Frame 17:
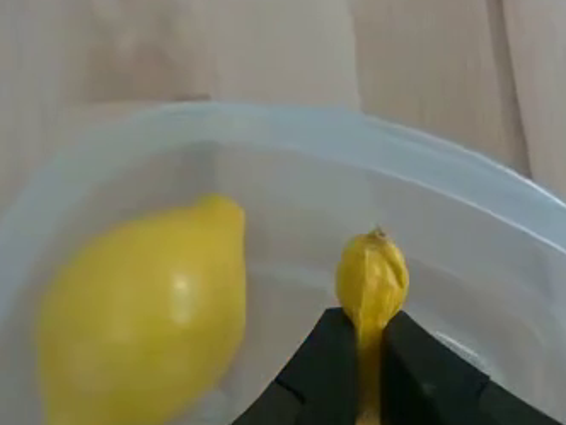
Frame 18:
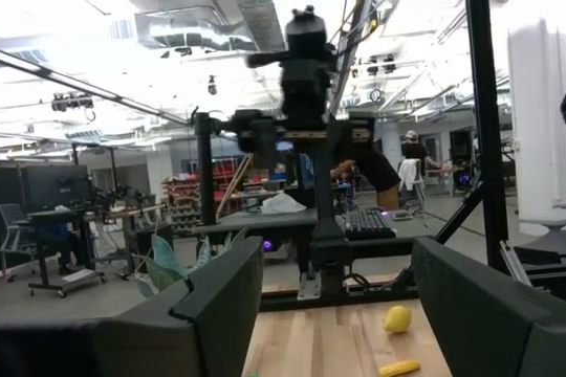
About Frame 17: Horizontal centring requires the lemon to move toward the right.
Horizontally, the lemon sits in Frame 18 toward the right.
